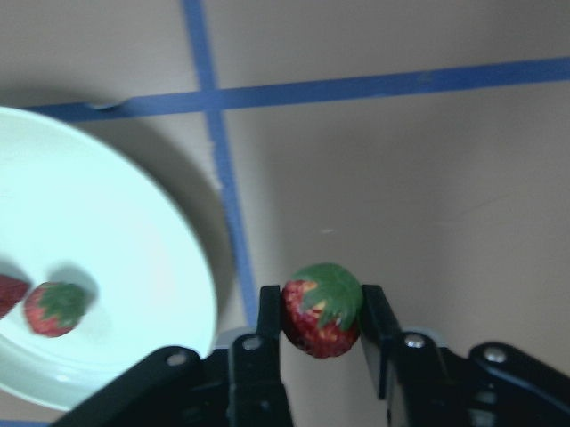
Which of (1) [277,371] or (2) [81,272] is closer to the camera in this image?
(1) [277,371]

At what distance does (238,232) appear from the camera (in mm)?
228

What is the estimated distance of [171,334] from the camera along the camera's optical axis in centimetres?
25.0

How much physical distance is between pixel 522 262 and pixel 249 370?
0.177 metres

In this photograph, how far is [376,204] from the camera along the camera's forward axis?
212mm

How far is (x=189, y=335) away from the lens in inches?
9.58

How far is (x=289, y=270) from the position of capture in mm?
235

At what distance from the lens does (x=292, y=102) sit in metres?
0.195

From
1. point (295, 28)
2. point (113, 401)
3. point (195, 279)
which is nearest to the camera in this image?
point (113, 401)

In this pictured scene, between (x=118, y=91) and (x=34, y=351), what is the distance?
189 millimetres

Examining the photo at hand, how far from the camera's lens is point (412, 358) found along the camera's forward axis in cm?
10.2

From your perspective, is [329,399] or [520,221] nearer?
[520,221]

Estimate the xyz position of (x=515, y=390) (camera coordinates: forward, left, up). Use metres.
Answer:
(0.092, -0.049, -0.040)

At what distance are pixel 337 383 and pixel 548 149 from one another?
18.3cm

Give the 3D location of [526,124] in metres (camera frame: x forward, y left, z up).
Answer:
(0.187, -0.106, 0.039)

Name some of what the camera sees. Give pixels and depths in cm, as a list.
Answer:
- strawberry (322, 310): 13.3 cm
- plate (115, 222): 22.5 cm

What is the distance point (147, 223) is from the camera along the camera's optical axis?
0.220 meters

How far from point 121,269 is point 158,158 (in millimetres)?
72
